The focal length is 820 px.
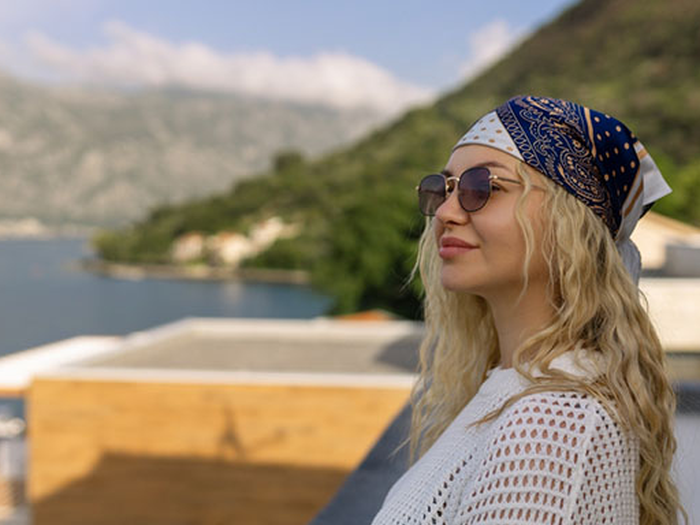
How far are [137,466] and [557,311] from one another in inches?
313

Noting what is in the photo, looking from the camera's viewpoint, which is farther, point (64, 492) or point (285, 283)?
point (285, 283)

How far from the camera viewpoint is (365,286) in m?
23.8

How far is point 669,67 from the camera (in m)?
54.5

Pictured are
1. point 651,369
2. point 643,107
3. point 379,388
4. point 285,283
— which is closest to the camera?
point 651,369

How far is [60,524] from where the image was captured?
871cm

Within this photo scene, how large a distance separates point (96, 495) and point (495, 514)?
846 centimetres

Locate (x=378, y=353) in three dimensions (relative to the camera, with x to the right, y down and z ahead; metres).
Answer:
(0.34, 1.12, 10.09)

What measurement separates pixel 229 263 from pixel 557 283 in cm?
7375

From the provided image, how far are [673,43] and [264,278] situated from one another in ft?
118

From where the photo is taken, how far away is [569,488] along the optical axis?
0.79 meters

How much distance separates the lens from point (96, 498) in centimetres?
850

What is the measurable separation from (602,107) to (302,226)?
1125 inches

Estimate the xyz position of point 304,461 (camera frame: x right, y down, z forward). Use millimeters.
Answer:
(-442, 1915, 7884)

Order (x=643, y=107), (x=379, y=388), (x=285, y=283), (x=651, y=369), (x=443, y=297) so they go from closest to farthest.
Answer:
(x=651, y=369), (x=443, y=297), (x=379, y=388), (x=643, y=107), (x=285, y=283)

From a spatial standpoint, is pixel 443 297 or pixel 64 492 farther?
pixel 64 492

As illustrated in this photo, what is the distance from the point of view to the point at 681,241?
41.6ft

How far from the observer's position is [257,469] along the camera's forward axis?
804cm

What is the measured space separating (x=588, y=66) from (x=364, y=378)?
2279 inches

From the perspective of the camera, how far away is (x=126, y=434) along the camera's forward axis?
26.8 feet

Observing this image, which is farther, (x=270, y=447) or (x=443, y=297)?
(x=270, y=447)

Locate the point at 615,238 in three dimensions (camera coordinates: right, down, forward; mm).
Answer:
(332, -30, 1038)

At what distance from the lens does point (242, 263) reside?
7344cm
